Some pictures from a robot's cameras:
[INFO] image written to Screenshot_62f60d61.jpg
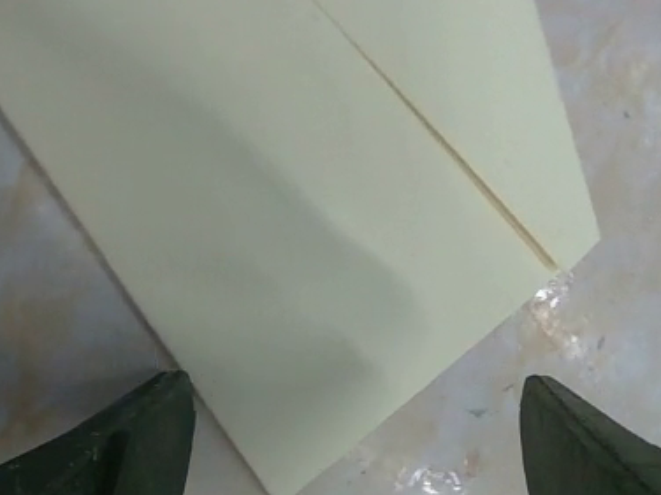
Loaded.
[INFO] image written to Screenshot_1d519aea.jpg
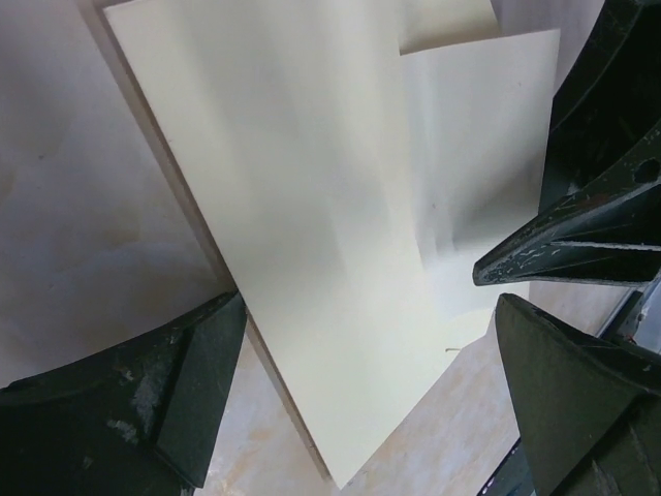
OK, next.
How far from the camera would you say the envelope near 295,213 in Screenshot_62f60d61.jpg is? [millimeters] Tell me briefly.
Roughly 156 mm.
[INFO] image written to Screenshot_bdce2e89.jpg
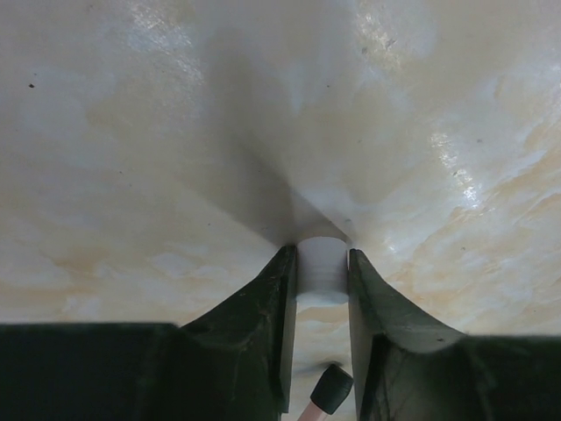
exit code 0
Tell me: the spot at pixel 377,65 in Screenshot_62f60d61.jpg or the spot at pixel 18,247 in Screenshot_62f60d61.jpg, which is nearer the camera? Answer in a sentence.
The spot at pixel 18,247 in Screenshot_62f60d61.jpg is nearer the lens.
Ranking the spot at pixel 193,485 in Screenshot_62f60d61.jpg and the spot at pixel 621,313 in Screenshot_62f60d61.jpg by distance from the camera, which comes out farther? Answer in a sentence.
That would be the spot at pixel 621,313 in Screenshot_62f60d61.jpg.
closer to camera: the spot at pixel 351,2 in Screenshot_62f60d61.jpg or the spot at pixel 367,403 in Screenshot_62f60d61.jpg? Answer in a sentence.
The spot at pixel 351,2 in Screenshot_62f60d61.jpg is closest.
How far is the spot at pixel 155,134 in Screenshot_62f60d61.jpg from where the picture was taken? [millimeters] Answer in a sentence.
I'd say 138 mm.
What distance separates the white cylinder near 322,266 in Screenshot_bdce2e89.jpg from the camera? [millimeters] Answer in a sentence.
I'd estimate 133 mm.
